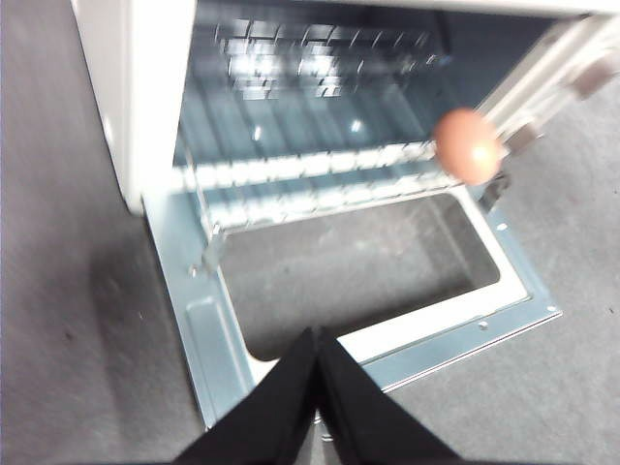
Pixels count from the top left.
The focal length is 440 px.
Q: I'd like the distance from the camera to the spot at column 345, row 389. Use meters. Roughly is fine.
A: 0.08 meters
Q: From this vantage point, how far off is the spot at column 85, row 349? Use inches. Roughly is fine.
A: 10 inches
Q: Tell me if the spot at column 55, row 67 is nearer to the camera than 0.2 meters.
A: No
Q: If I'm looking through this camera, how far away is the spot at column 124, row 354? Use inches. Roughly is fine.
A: 11 inches
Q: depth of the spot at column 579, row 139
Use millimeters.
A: 598 millimeters
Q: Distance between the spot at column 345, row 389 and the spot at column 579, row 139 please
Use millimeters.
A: 641 millimeters
